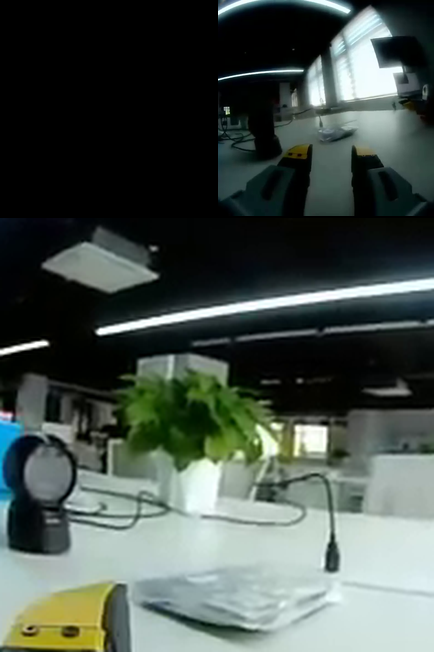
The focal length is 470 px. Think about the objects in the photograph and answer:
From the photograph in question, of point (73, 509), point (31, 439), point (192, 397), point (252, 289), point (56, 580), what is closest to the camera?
point (56, 580)

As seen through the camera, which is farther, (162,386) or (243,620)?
(162,386)

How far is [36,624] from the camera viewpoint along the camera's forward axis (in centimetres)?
9.3

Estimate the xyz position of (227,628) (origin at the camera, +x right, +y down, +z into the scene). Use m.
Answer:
(0.001, 0.151, 0.345)

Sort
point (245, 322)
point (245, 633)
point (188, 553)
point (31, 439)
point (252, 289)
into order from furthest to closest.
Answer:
point (245, 322) → point (252, 289) → point (188, 553) → point (31, 439) → point (245, 633)

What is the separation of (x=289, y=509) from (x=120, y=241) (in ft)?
11.772

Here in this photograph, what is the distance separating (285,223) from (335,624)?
11.628ft

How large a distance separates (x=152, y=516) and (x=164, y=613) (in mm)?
533

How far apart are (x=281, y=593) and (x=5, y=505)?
0.563 meters

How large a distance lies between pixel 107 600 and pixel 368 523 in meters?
0.913

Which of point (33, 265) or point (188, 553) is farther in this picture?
point (33, 265)

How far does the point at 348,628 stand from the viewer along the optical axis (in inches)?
13.52

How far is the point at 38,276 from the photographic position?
15.636ft

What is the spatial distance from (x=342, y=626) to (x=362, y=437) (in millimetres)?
5114

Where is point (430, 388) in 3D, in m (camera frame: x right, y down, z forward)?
(2.442, -0.509, 4.947)

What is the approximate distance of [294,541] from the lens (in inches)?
28.79

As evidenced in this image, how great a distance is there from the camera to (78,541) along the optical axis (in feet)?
2.017

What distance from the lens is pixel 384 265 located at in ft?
12.065

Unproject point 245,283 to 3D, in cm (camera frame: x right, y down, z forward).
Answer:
(24.8, -149.0, 445.2)

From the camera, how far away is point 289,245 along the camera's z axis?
366.8 cm

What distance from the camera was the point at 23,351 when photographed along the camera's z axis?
602.2cm

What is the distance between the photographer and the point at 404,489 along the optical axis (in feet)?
3.750

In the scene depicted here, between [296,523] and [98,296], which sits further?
[98,296]
